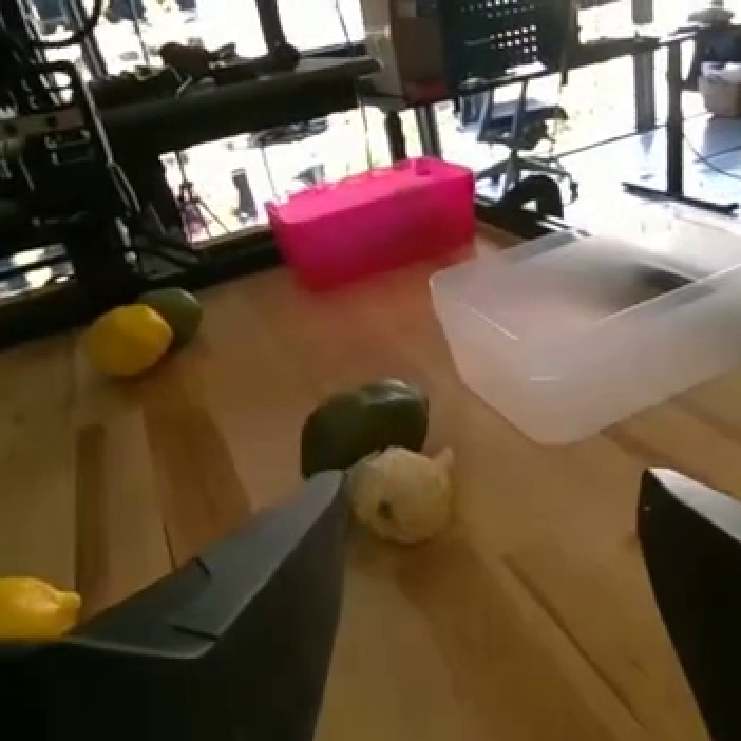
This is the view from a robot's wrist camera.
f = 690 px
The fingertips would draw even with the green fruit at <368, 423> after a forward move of 21.2cm.
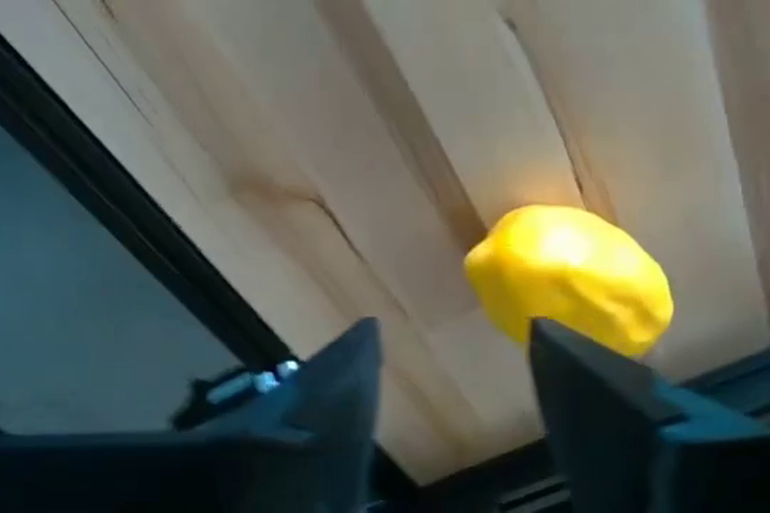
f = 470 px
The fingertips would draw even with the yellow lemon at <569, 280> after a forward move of 3.4cm.
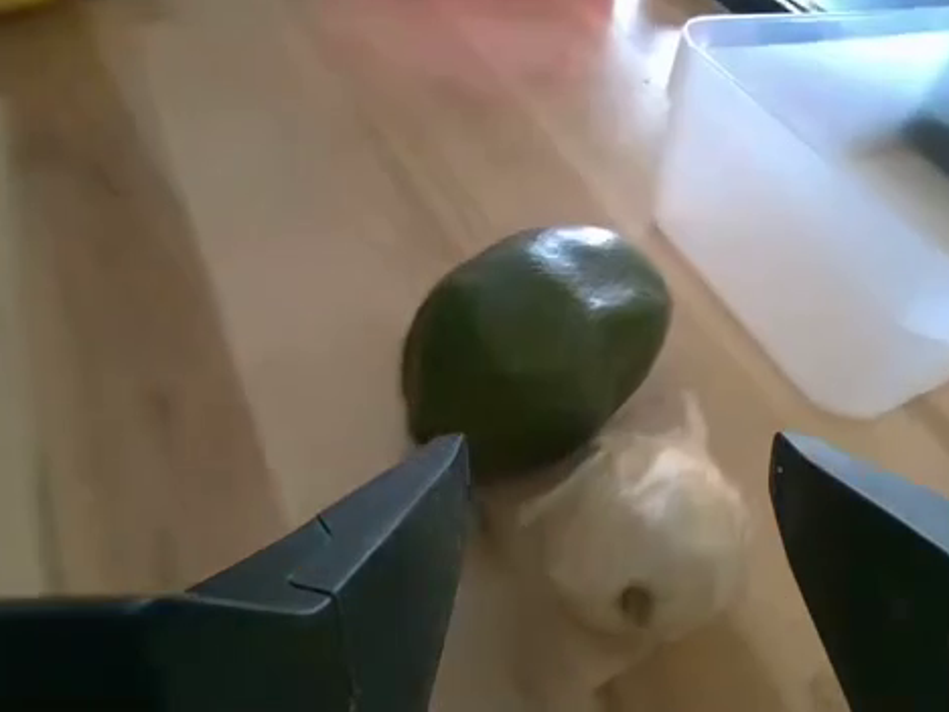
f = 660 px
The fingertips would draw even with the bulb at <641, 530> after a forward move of 0.8cm.
